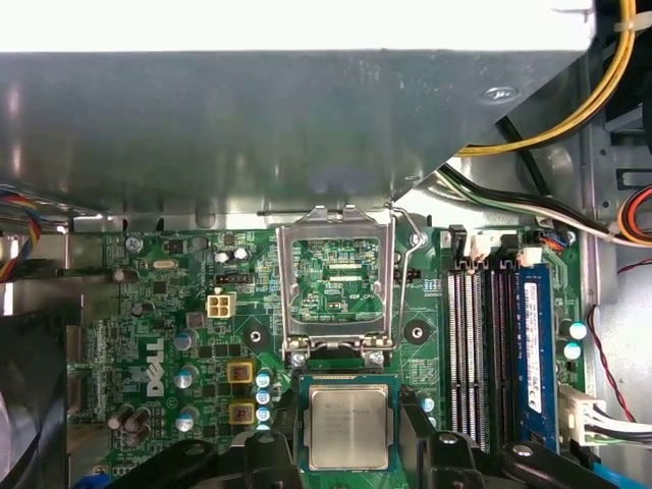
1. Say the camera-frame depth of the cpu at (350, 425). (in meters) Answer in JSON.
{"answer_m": 0.151}
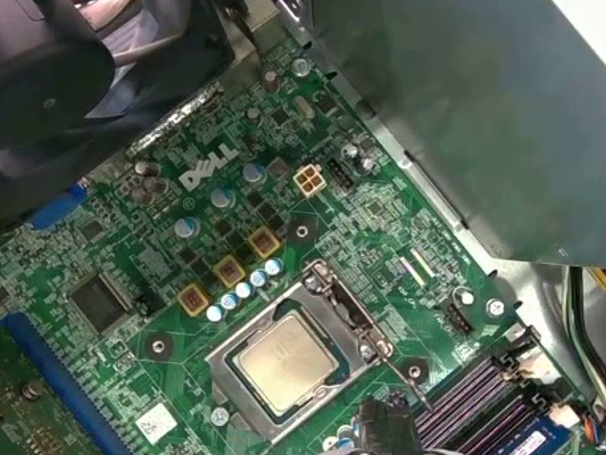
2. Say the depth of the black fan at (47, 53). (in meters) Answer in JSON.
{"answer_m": 0.116}
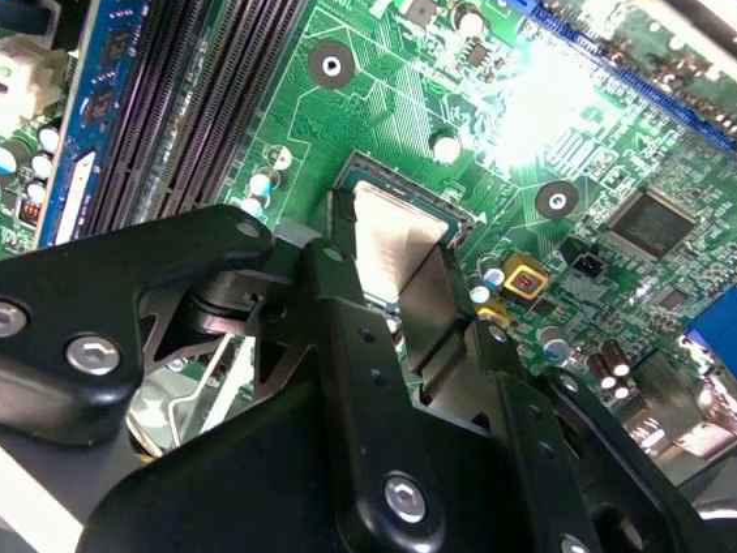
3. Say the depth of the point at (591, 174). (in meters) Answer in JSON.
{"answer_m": 0.150}
